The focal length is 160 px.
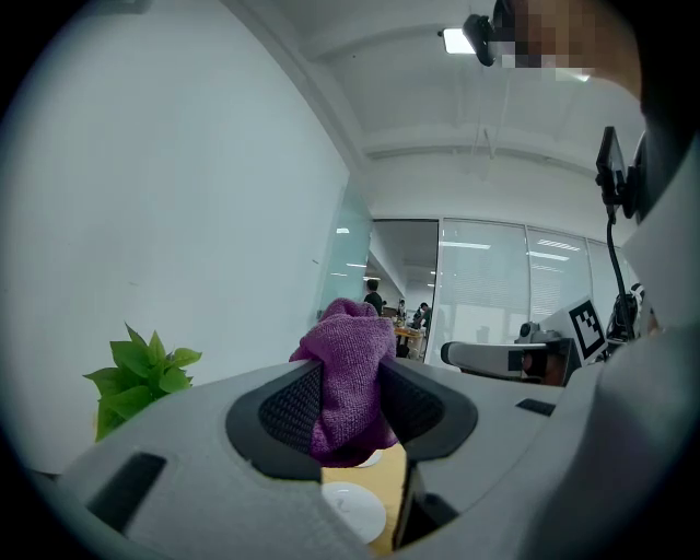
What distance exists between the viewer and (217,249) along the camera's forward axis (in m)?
0.617

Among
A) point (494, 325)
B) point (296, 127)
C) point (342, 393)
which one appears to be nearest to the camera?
point (342, 393)

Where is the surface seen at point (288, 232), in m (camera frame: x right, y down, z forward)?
(-0.396, -0.287, 0.999)

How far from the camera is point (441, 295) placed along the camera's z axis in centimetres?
171.8

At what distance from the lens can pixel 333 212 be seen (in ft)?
4.690

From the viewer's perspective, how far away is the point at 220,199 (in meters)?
0.590

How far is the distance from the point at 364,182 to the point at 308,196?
5.489 ft

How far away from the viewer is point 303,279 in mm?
1179

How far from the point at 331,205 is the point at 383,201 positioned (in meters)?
1.132

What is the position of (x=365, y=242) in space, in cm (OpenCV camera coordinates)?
(20.0, -45.3, 209.8)

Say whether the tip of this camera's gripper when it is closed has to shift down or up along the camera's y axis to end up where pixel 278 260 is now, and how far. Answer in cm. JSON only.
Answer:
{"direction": "up", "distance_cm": 15.4}

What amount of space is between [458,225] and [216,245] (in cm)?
231.4

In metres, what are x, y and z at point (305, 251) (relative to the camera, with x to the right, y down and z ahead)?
(-0.324, -0.191, 1.170)

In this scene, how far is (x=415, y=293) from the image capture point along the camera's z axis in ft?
12.254

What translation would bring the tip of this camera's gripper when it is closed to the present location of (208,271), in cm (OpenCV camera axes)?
(-62.7, -7.7, 48.1)

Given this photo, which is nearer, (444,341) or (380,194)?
(444,341)

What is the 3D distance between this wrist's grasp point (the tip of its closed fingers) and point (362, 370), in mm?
21

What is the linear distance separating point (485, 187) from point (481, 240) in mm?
806

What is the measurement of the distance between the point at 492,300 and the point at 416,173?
6.539ft

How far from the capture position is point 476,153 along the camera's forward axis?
70.03 inches

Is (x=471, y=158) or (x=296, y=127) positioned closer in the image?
(x=296, y=127)

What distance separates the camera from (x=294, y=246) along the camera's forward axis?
1066 millimetres

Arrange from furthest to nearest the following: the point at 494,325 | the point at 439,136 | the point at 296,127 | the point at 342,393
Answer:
the point at 439,136
the point at 494,325
the point at 296,127
the point at 342,393

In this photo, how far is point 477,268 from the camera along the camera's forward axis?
5.289 ft

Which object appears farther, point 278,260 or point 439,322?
point 439,322

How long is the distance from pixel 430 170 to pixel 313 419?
2.836 meters

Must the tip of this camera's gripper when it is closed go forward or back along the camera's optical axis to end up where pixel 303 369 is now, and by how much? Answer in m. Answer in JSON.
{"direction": "back", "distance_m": 0.030}
